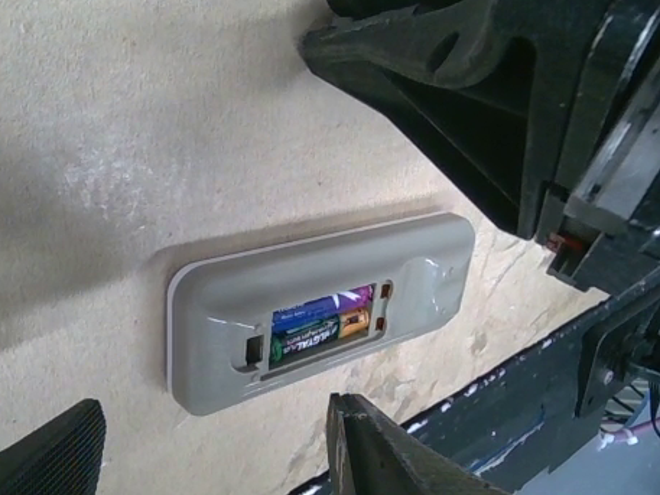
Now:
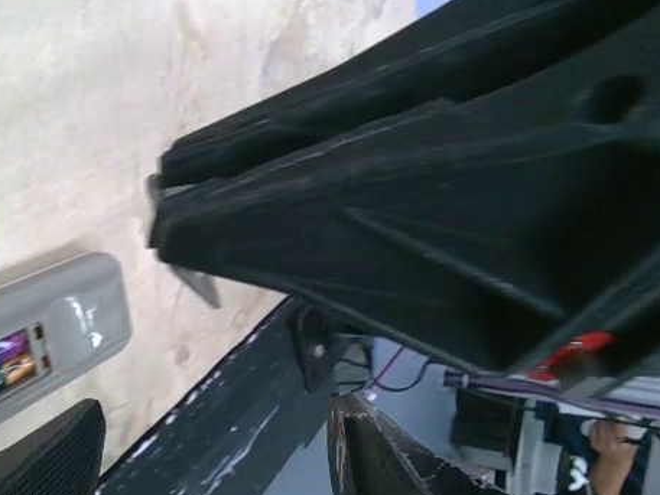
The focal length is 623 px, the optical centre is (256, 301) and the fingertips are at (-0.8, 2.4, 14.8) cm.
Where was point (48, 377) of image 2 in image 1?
[378, 339]
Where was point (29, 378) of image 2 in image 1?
[360, 336]
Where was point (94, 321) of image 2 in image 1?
[438, 291]
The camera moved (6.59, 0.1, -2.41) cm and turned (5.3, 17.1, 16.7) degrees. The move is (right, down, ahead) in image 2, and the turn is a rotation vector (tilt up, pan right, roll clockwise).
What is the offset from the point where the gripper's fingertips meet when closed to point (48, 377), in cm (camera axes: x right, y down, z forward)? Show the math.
In image 1: (378, 339)
Lens distortion: small
Corrected for the turn = (378, 339) rotated by (-5.3, -17.1, -16.7) degrees = (207, 386)
Disparity in x = 207 - 48 = 159 px
Pixels from centre = 207 - 256 = -49 px
Depth = (focal length * move right - pixels from centre * move ahead) / disparity = (623 * 6.59 - (-49) * (-2.41)) / 159 = (4105.57 - 118.09) / 159 = 3987.48 / 159 = 25.1 cm
Right of the camera = (x - centre x) * depth / focal length = (48 - 256) * 25.1 / 623 = -8.4 cm
Down from the camera = (y - centre y) * depth / focal length = (377 - 301) * 25.1 / 623 = 3.1 cm
Offset = (right, down, depth) - fingertips = (-8.4, 3.1, 25.1) - (-0.8, 2.4, 14.8) = (-7.6, 0.7, 10.3) cm
Between the fingers? no
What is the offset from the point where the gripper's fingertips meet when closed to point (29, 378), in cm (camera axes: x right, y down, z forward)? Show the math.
In image 1: (360, 336)
Lens distortion: small
Corrected for the turn = (360, 336) rotated by (-5.3, -17.1, -16.7) degrees = (189, 389)
Disparity in x = 189 - 29 = 160 px
Pixels from centre = 189 - 256 = -67 px
Depth = (focal length * move right - pixels from centre * move ahead) / disparity = (623 * 6.59 - (-67) * (-2.41)) / 160 = (4105.57 - 161.47) / 160 = 3944.1 / 160 = 24.7 cm
Right of the camera = (x - centre x) * depth / focal length = (29 - 256) * 24.7 / 623 = -9.0 cm
Down from the camera = (y - centre y) * depth / focal length = (378 - 301) * 24.7 / 623 = 3.1 cm
Offset = (right, down, depth) - fingertips = (-9.0, 3.1, 24.7) - (-0.8, 2.4, 14.8) = (-8.2, 0.7, 9.9) cm
Between the fingers? no
